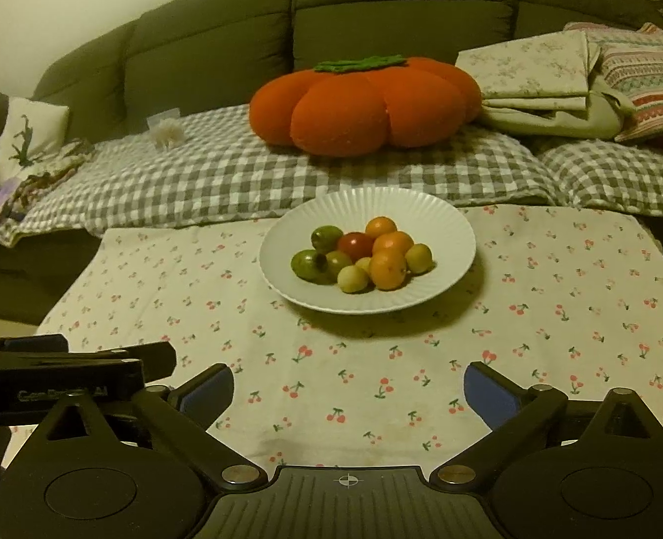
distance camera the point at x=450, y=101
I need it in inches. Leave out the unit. 16.8
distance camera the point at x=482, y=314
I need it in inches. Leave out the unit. 12.0
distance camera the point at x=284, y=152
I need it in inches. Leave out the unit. 20.4
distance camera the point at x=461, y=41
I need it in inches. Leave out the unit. 29.0
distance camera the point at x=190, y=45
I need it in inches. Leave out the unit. 34.6
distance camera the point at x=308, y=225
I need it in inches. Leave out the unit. 16.3
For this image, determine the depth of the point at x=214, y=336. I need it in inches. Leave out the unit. 13.2
